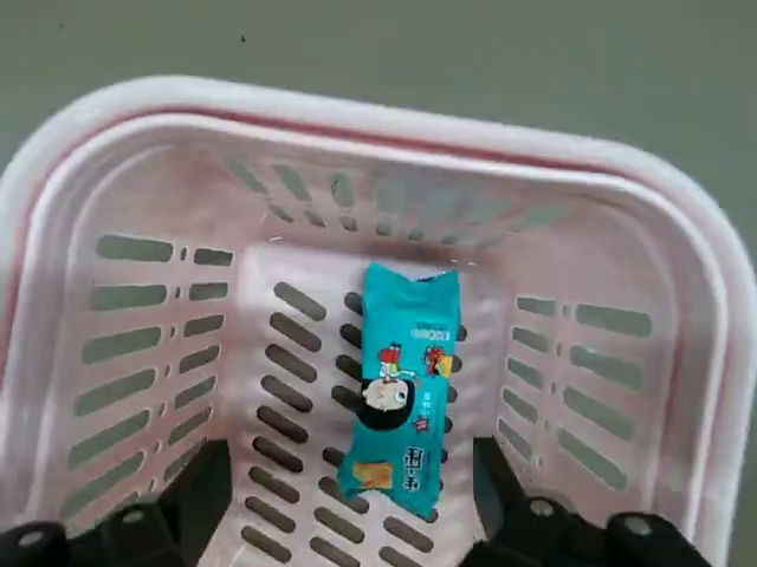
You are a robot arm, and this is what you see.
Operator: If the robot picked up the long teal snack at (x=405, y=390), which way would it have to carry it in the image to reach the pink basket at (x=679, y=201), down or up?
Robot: Up.
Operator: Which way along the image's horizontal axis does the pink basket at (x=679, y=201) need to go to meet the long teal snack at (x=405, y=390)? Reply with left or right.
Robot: Left.
